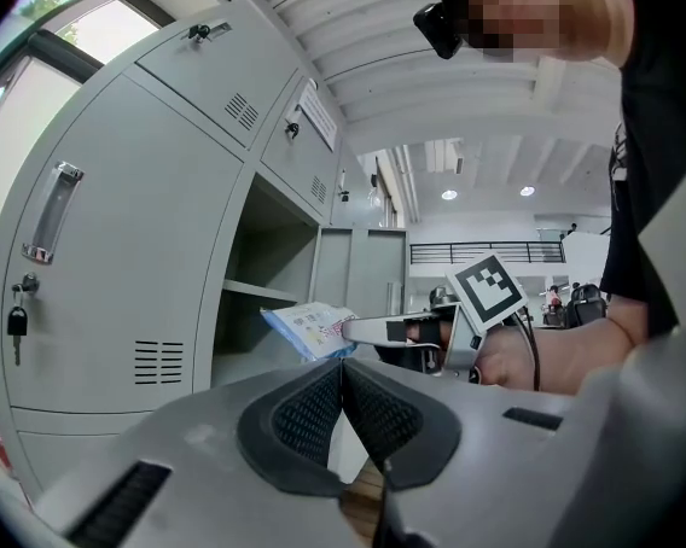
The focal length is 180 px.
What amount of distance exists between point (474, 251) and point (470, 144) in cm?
358.8

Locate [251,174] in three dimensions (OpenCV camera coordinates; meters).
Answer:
(-0.172, -0.190, 0.296)

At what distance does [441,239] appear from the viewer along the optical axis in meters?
6.252

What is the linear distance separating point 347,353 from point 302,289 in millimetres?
338

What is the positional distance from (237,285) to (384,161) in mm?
5213

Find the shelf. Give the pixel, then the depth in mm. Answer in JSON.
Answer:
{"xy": [265, 292], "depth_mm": 400}

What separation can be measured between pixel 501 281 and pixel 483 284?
0.020 metres

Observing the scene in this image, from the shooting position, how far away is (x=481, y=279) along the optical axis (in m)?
0.152

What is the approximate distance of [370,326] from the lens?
0.637ft

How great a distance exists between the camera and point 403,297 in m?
0.447

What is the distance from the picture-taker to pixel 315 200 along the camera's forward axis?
495 millimetres

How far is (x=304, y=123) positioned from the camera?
432mm

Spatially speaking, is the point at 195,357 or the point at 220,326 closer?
the point at 195,357

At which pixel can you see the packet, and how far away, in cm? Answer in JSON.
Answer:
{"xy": [306, 328], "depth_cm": 18.4}

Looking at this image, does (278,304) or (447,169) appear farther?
(447,169)

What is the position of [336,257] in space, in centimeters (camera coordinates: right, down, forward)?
(-1.8, -4.5, 49.8)

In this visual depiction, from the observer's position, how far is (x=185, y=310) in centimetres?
20.2

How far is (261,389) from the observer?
0.063 metres

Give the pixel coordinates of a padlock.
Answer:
[17, 320]

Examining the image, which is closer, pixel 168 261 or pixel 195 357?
pixel 168 261
